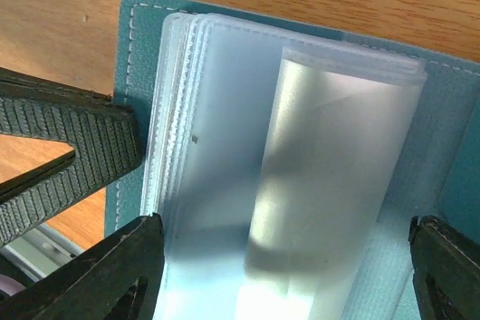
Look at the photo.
Prompt: Determine the vertical component, in the gripper camera image, of the card holder at x=455, y=83's offset from the gripper's pointing line. I need it in centimetres.
Response: Up 3.9 cm.

Prompt: The card holder at x=455, y=83 is on the left or the right of the end effector?
Response: Right.

Prompt: Depth of the card holder at x=455, y=83 from the viewer? I need it in centimetres.
Response: Roughly 8.8 cm.

